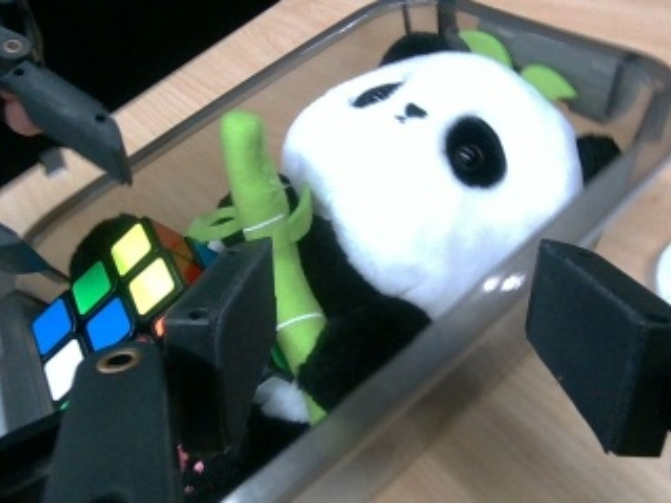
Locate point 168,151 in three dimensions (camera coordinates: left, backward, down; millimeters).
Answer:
(77, -214, -46)

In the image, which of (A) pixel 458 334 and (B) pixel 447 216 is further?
(B) pixel 447 216

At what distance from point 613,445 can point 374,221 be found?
10.0 cm

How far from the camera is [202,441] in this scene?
74 millimetres

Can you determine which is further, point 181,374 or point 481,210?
point 481,210

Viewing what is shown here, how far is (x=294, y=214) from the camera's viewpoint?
16.5cm

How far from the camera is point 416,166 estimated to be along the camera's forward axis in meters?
0.155

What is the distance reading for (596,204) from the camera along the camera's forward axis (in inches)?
5.32

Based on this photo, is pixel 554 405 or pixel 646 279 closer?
pixel 554 405

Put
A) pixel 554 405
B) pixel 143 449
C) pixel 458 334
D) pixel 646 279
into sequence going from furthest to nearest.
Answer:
pixel 646 279, pixel 554 405, pixel 458 334, pixel 143 449

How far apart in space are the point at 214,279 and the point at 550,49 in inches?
6.81

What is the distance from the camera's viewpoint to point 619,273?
0.081 meters

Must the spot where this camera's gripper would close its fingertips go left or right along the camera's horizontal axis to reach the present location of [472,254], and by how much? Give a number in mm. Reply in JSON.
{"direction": "right", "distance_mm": 32}

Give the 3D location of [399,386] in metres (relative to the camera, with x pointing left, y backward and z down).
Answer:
(-0.017, -0.116, 0.035)

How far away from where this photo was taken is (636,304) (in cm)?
7.1

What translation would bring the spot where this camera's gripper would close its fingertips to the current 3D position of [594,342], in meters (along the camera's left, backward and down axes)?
(-0.031, 0.035, 0.007)

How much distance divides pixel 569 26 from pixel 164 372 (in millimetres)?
441

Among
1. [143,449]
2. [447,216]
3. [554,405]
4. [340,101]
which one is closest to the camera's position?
[143,449]

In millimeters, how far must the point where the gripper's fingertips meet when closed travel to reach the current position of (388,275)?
47

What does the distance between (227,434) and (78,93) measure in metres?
0.126

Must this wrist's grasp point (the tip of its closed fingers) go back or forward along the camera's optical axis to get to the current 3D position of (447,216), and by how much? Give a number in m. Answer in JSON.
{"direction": "forward", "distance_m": 0.039}

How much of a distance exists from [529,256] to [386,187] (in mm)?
54

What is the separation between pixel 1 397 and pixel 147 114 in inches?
15.12

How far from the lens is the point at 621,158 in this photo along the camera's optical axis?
14.1cm

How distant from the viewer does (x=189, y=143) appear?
0.216 metres

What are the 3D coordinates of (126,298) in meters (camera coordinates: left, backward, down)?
(0.068, -0.152, 0.015)

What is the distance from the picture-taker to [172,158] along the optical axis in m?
0.215
